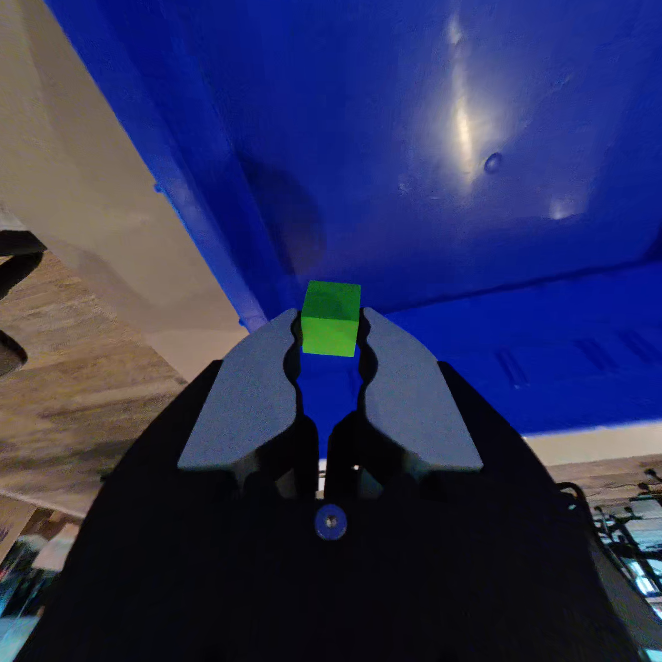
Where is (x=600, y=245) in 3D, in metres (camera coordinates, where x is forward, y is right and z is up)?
(0.182, 0.177, 0.056)

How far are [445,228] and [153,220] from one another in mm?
178

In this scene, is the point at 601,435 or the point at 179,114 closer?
the point at 179,114

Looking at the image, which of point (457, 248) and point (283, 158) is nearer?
point (283, 158)

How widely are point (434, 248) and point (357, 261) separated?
51mm

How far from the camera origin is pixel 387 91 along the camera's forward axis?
0.418ft

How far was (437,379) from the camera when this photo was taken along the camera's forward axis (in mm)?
87

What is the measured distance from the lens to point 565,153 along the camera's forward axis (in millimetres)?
146

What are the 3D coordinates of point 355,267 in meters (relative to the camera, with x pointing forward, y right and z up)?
(0.190, 0.017, 0.044)

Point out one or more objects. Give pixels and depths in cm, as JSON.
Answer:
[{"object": "bright green cube", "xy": [330, 319], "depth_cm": 11.7}]

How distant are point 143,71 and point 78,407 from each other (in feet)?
6.947

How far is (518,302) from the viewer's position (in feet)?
0.643

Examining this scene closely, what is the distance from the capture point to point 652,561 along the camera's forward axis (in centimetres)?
338.6

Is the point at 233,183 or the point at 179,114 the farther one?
the point at 233,183

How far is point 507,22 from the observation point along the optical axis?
11.3 centimetres

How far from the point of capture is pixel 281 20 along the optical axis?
11.2 centimetres

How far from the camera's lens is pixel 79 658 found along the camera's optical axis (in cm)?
3.6

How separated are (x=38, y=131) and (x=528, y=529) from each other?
240 millimetres
